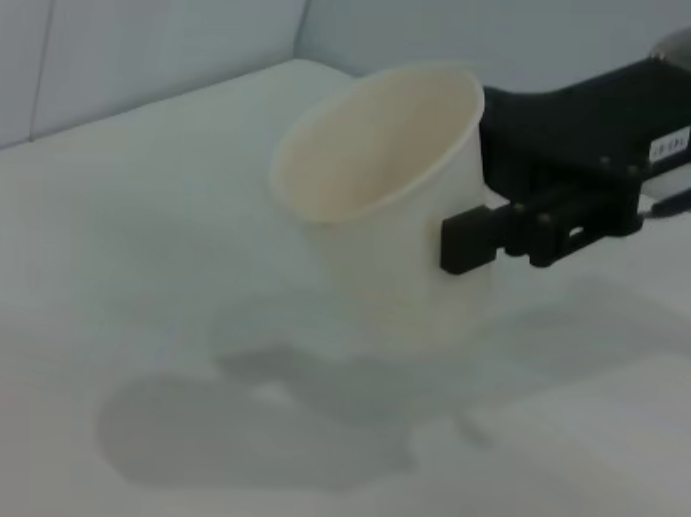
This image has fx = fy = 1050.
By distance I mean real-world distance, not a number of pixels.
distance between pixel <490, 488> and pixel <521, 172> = 0.155 m
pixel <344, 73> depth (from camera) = 1.004 m
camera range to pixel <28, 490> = 0.382 m
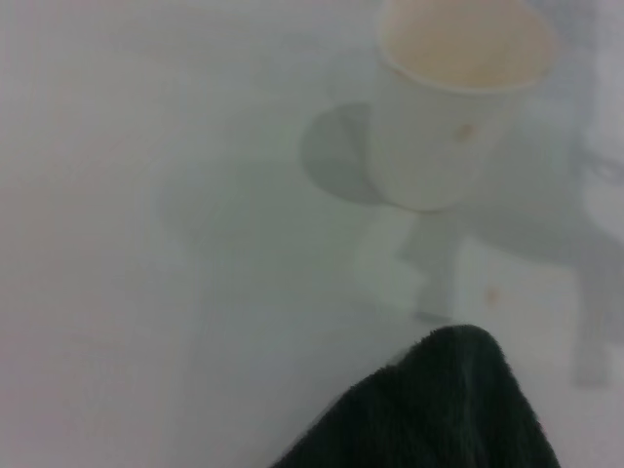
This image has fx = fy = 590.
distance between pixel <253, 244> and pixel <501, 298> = 0.115 m
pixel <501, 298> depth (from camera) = 0.268 m
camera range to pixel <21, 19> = 0.353 m
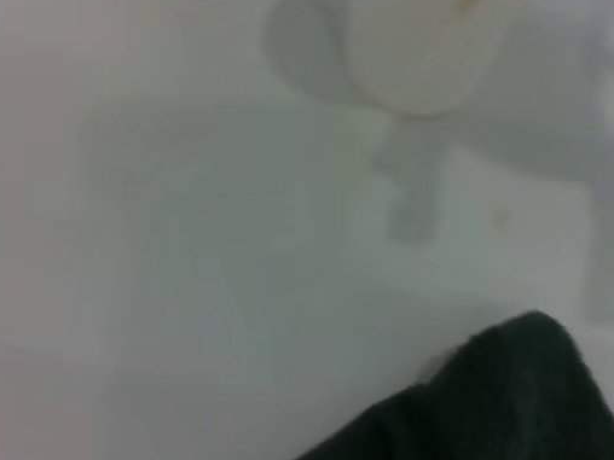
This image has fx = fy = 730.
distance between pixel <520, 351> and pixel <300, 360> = 0.067 m
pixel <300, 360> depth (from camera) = 0.229 m
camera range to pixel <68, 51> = 0.288 m
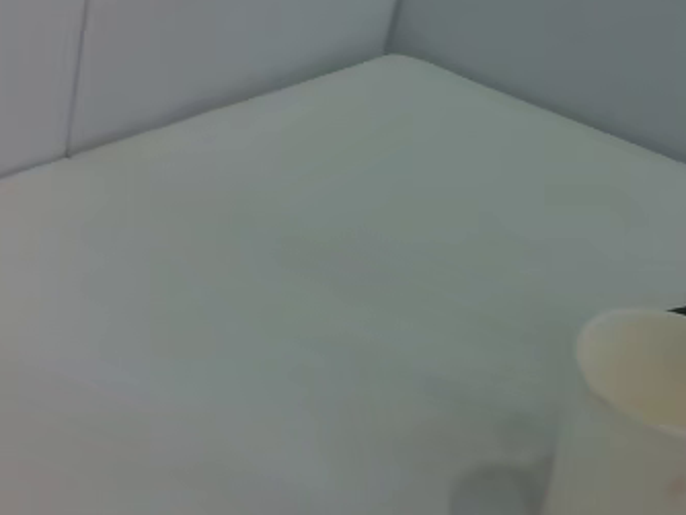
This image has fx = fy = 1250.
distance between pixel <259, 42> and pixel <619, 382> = 0.449 m
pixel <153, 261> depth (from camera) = 0.581 m
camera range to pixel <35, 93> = 0.630 m
